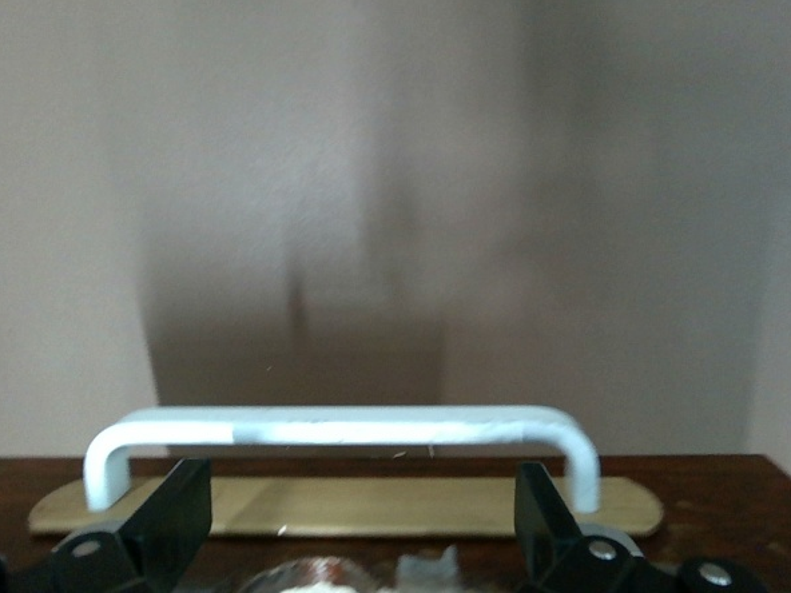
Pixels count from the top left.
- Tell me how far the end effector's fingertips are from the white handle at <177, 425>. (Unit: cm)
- around 6.4 centimetres
